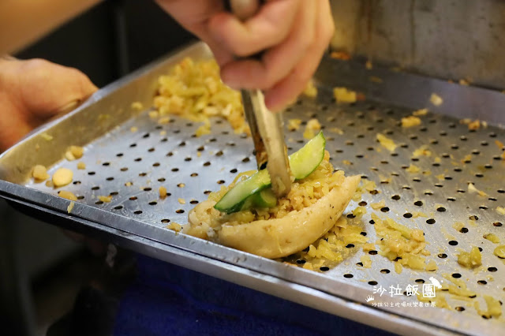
Camera distance of the surface at (381, 180)?
Answer:
68.1 cm
Is it more than 30 cm from the camera to the cucumber slice located at (263, 177)? Return a boolean.
Answer:
true
what is distance between the cucumber slice located at (263, 177) and the surface at (40, 112)
Answer:
25.3 cm
